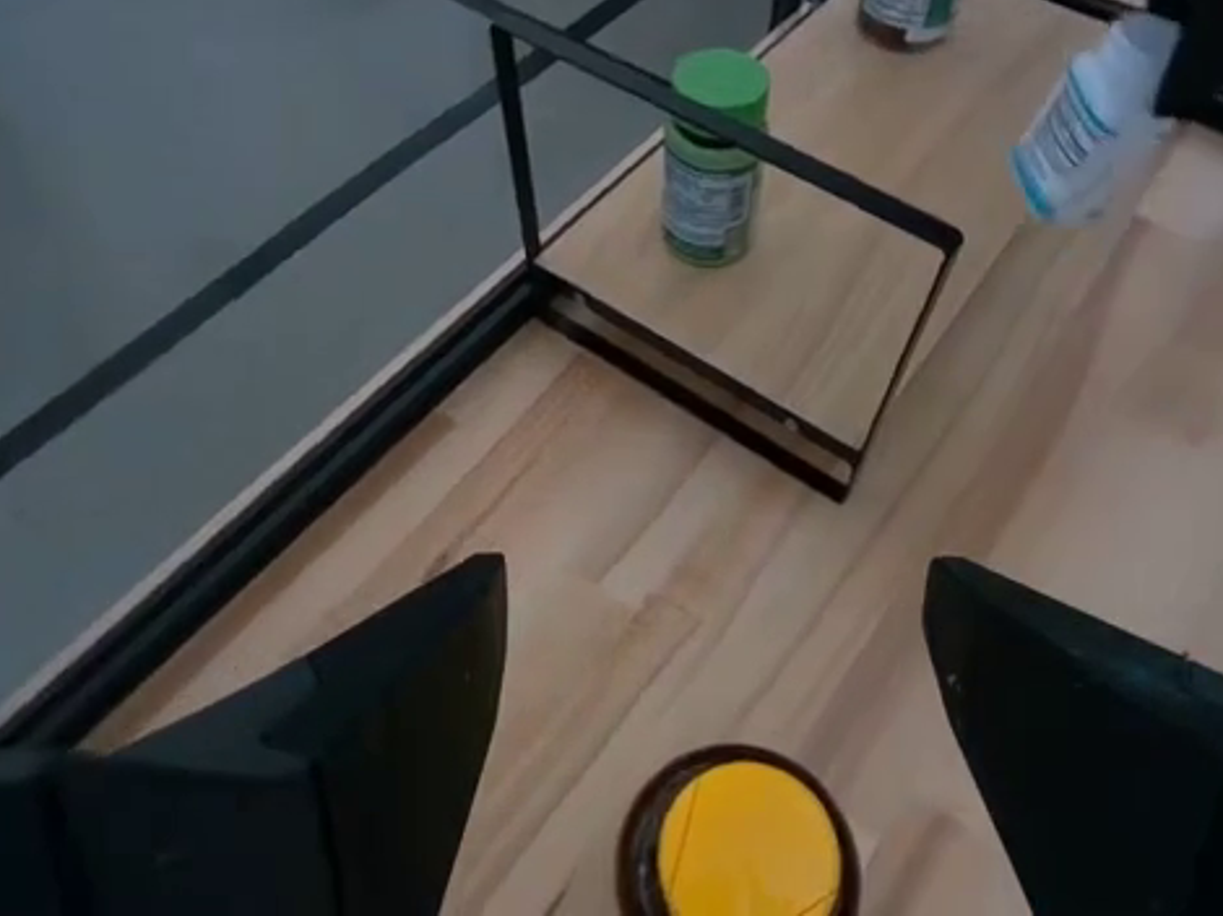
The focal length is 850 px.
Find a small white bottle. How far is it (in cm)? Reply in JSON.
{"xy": [1094, 136], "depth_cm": 36.7}
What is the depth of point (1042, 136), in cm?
39.7
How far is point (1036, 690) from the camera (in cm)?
8.2
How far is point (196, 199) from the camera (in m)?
1.885
